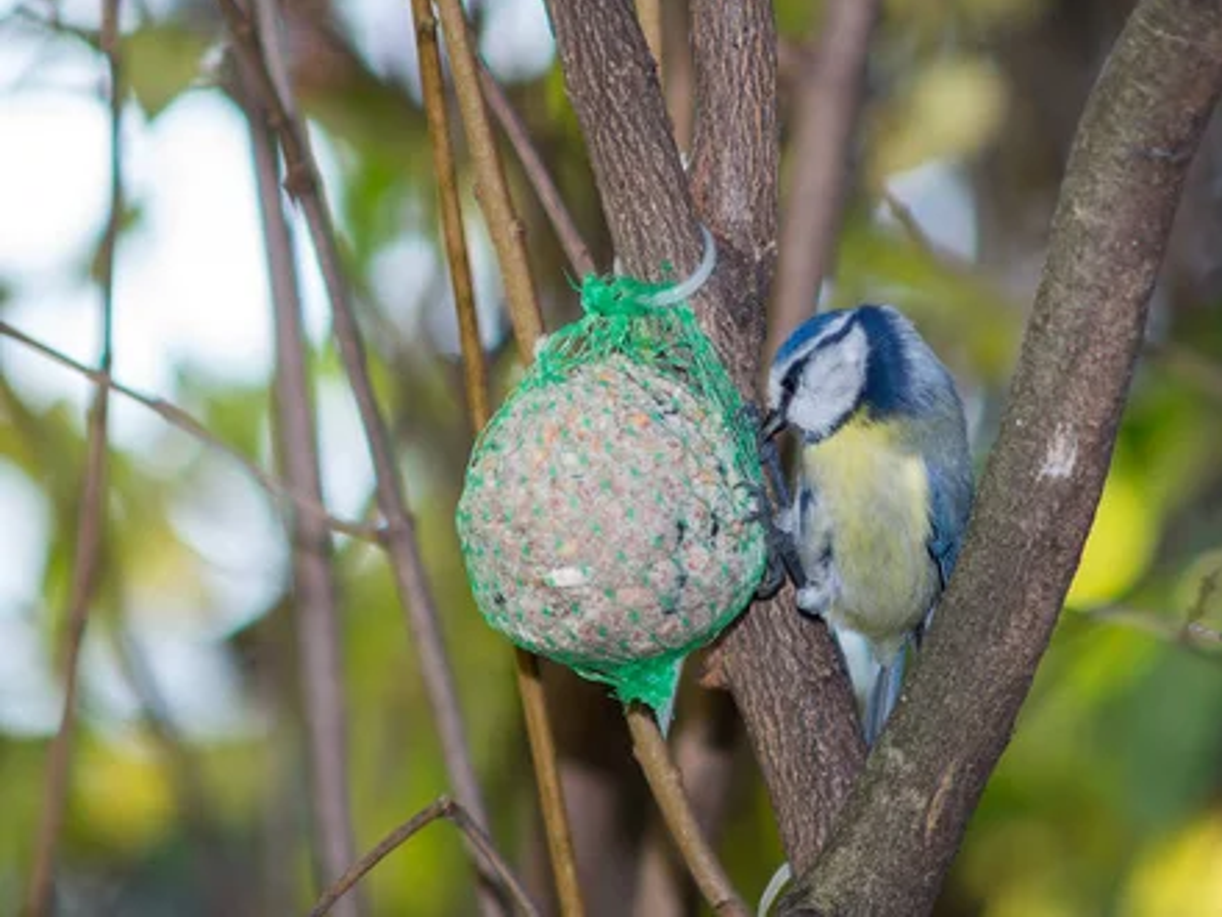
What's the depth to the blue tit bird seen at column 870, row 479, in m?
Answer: Close to 0.599 m.
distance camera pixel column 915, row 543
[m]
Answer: I'd say 0.601 m.
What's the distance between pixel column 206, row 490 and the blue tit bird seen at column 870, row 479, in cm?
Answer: Estimated: 26.4 cm.
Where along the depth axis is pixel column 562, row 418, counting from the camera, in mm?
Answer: 492 mm from the camera.
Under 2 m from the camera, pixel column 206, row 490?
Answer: Yes
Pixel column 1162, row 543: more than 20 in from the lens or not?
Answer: Yes
